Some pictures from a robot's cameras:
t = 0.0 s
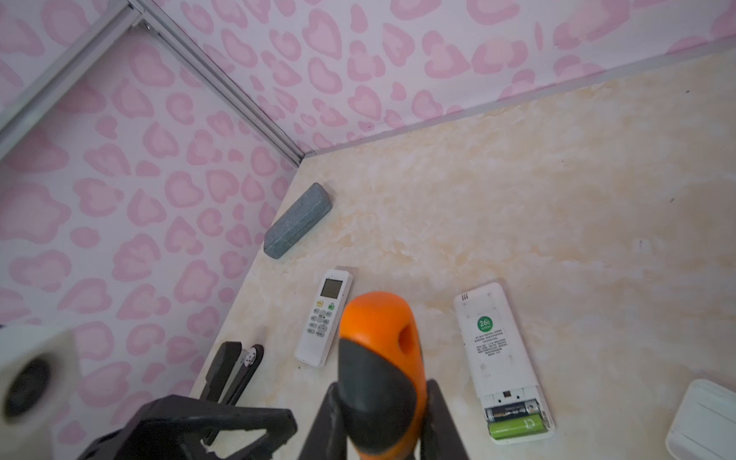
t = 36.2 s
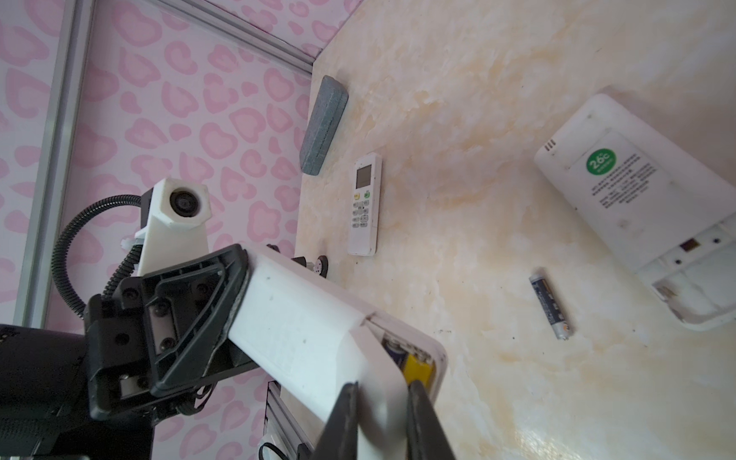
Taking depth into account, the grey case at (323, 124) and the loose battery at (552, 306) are 44.2 cm apart.
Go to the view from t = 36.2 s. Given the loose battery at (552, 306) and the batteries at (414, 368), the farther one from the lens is the loose battery.
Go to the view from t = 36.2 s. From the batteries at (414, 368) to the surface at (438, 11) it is 37.0 cm.
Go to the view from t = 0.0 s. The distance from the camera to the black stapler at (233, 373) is 45.4 cm.
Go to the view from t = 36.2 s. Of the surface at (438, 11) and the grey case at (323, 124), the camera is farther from the grey case at (323, 124).
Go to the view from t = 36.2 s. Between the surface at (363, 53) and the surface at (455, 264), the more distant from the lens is the surface at (363, 53).
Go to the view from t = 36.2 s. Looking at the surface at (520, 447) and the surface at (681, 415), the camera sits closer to the surface at (681, 415).
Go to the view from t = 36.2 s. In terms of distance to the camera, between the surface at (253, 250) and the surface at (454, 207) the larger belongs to the surface at (454, 207).
